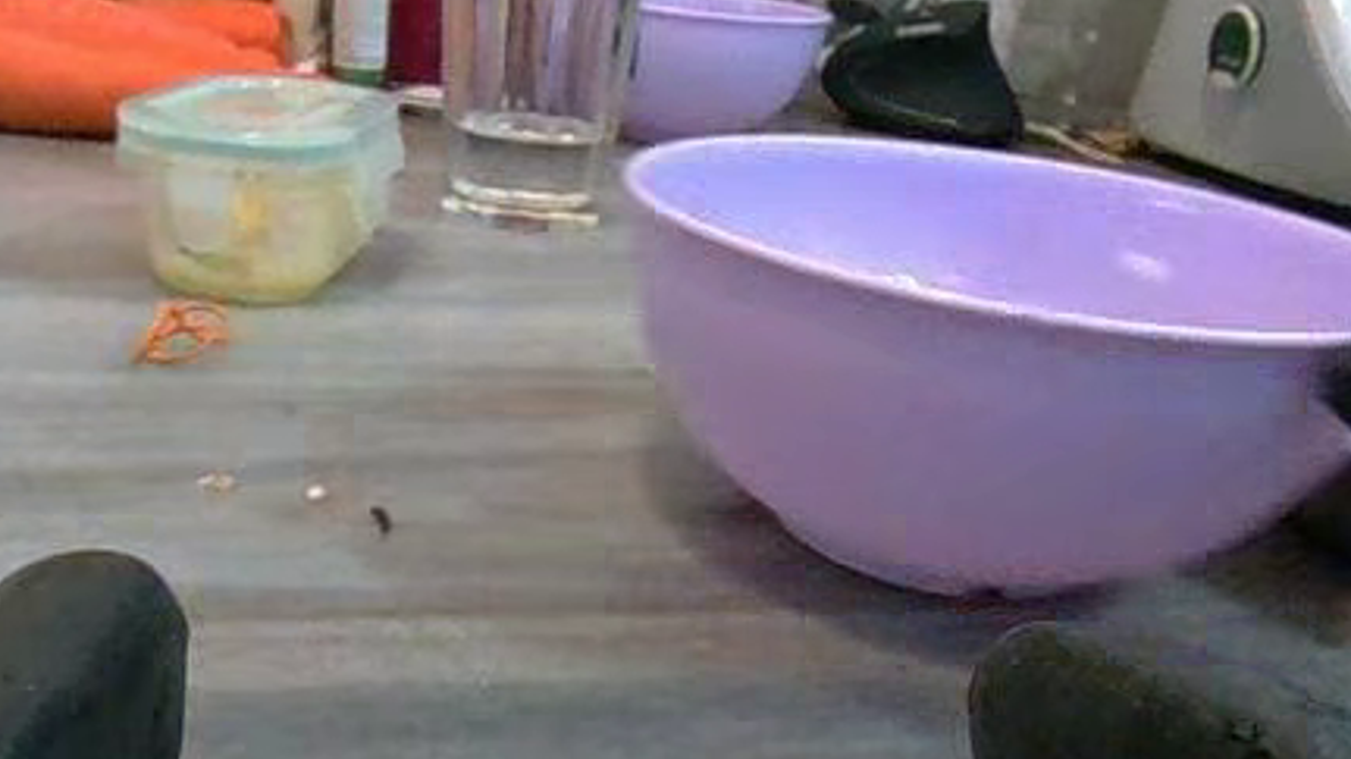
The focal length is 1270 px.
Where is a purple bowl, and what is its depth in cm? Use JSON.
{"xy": [1010, 343], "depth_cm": 17.6}
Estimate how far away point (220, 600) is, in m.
0.21
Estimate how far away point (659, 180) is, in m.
0.24
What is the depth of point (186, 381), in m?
0.29
